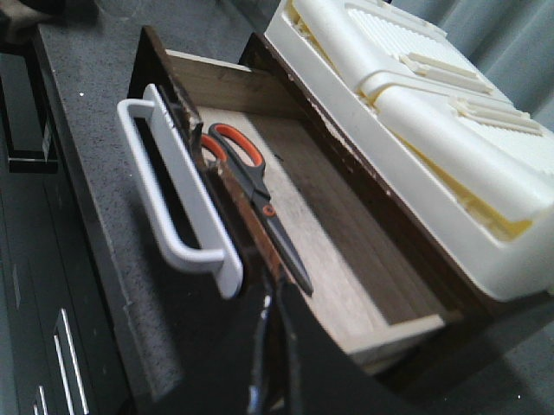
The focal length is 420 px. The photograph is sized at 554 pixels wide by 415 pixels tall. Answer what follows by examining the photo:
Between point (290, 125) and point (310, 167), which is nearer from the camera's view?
point (310, 167)

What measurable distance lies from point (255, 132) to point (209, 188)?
0.632ft

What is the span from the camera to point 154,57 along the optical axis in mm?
346

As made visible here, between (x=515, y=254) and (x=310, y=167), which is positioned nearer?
(x=515, y=254)

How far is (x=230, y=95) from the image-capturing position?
0.449 metres

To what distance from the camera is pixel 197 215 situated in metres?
0.271

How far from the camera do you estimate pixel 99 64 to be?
25.78 inches

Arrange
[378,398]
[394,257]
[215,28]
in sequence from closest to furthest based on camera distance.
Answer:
1. [378,398]
2. [394,257]
3. [215,28]

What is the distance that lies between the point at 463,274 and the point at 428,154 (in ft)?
0.268

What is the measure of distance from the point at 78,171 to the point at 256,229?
34.1cm

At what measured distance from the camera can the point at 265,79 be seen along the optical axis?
45.6 cm

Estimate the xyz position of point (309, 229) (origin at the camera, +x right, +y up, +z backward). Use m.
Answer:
(0.025, -0.027, -0.370)

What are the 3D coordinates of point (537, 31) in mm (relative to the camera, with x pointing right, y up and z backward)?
(435, 282, -722)

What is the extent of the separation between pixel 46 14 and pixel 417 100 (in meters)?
0.618

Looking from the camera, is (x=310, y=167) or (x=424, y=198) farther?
(x=310, y=167)

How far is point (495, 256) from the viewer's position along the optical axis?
0.249 m

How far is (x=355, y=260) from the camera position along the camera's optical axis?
14.40 inches

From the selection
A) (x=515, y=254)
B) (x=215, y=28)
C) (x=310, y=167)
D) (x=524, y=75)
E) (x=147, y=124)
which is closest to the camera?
(x=515, y=254)

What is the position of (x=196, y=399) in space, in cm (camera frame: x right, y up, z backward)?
(-1.2, -3.0, -6.3)

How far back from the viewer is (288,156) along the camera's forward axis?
1.471 ft

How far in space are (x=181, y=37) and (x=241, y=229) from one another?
737 millimetres

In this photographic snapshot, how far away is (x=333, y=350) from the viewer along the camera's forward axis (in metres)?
0.074

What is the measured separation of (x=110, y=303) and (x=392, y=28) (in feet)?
1.283
